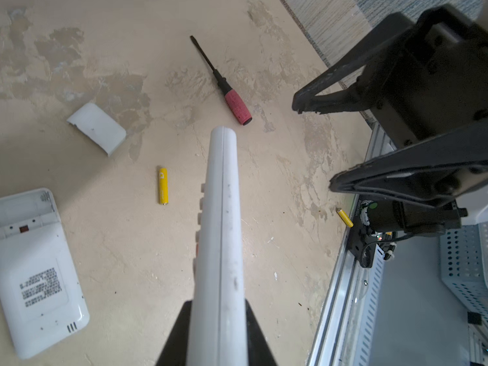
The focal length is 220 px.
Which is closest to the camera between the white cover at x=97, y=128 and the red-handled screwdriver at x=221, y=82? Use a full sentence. Between the white cover at x=97, y=128 and the red-handled screwdriver at x=221, y=82, the one closer to the camera is the white cover.
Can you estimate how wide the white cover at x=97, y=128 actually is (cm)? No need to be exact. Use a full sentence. For the white cover at x=97, y=128, the width is 3 cm.
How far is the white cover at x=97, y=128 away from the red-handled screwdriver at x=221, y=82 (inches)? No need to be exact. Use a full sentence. The estimated distance from the red-handled screwdriver at x=221, y=82 to the white cover at x=97, y=128 is 8 in.
